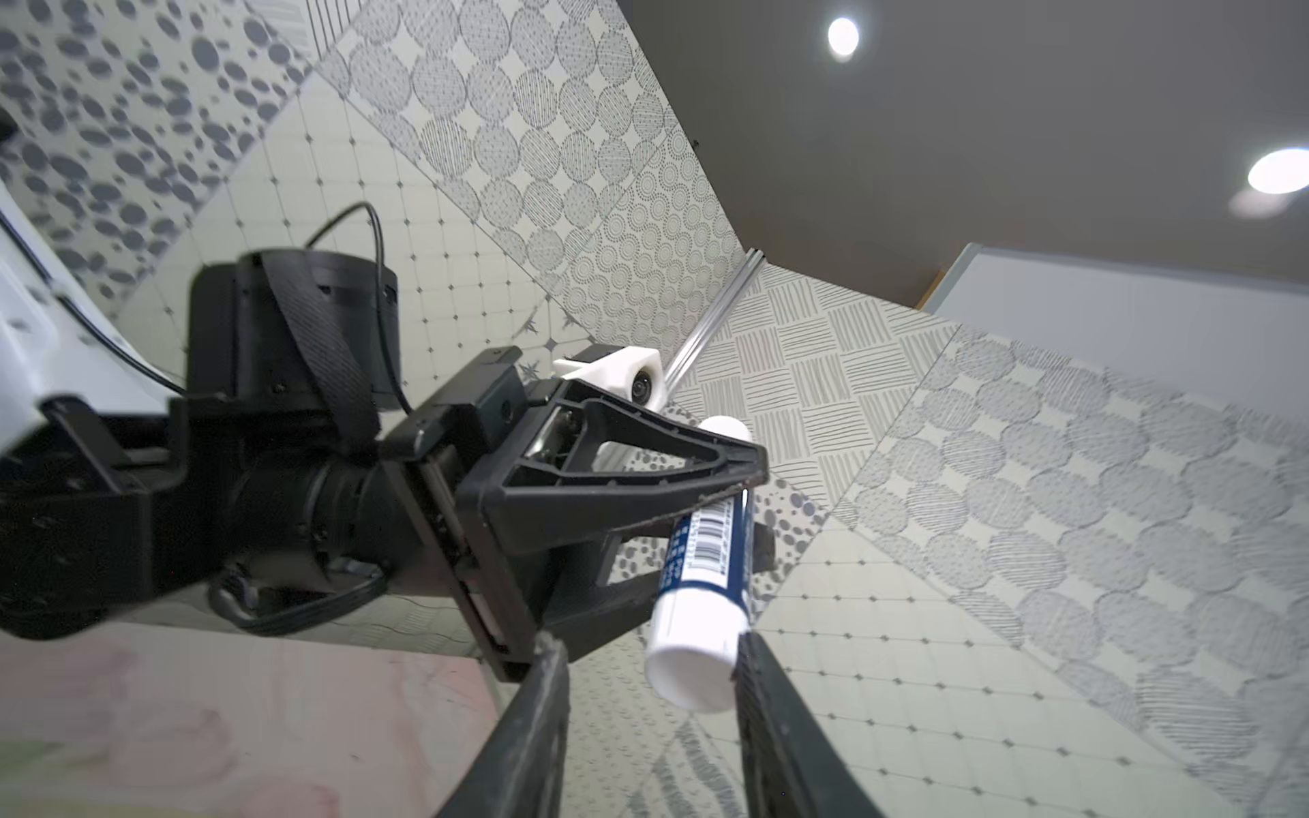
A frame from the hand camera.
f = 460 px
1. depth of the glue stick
11 cm
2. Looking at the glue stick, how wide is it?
2 cm
